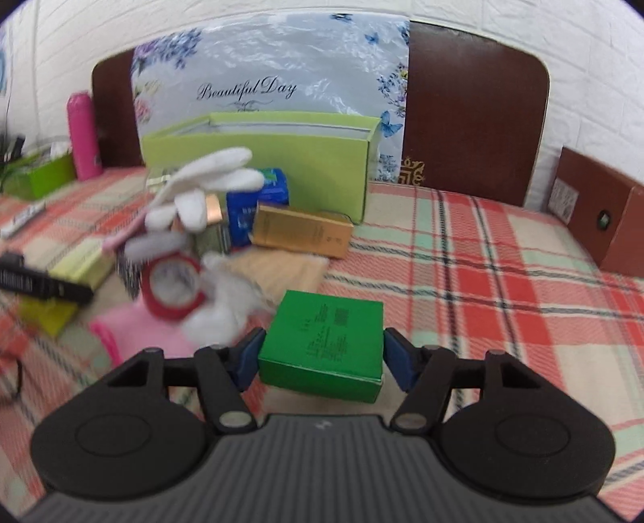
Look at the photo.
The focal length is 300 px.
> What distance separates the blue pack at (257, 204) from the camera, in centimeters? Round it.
24 centimeters
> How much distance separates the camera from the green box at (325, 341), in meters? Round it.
0.13 meters
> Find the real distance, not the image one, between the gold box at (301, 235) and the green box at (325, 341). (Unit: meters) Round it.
0.13 meters
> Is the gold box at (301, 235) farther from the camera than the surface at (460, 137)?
No
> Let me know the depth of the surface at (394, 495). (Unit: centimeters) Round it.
4 centimeters
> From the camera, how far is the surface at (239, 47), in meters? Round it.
0.35 meters
